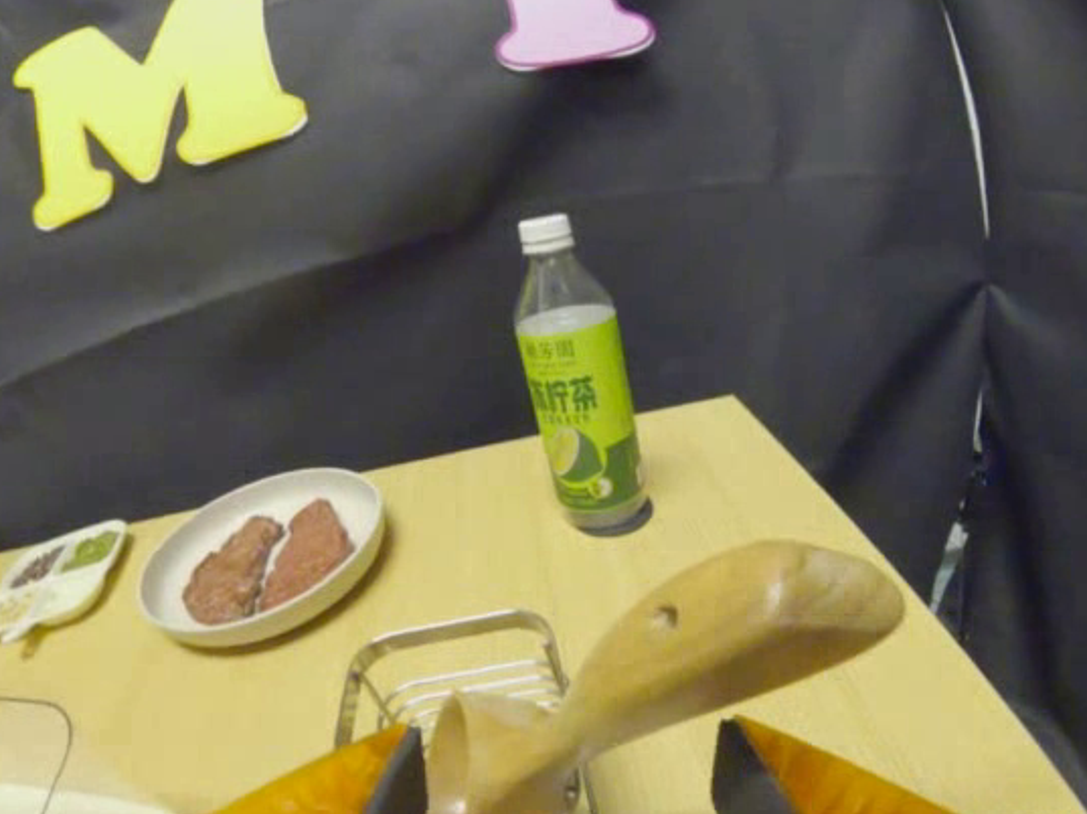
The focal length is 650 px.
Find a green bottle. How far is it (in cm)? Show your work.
Position in the image: (565, 310)
Edge pixels: (529, 385), (624, 365)
Apparent size = √((624 − 529)² + (385 − 365)²) = 97 px
True size ≈ 5.6 cm
Depth = focal length × true size ÷ apparent size = 650 × 5.6 ÷ 97 = 37.5 cm
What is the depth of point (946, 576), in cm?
88.9
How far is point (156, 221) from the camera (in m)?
0.56
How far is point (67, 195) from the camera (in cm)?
51.5
